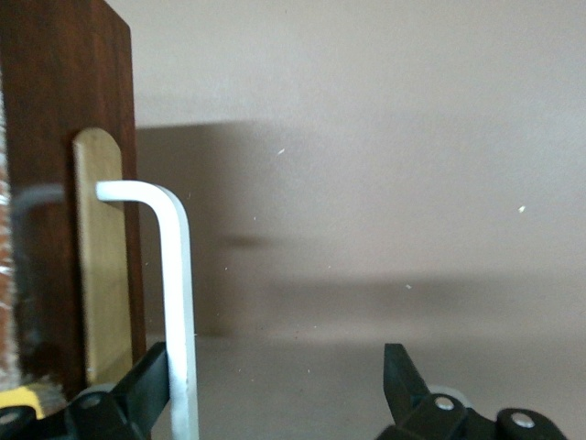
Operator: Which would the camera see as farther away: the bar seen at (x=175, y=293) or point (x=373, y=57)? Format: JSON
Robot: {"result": "point (x=373, y=57)"}
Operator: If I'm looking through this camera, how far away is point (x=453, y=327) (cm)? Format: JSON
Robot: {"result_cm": 27.1}
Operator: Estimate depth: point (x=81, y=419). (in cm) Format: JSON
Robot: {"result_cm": 10.1}
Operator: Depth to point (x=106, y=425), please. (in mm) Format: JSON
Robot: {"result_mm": 92}
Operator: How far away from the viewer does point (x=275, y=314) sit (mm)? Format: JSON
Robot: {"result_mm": 281}
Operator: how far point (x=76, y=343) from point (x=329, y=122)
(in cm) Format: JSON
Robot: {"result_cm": 21.3}
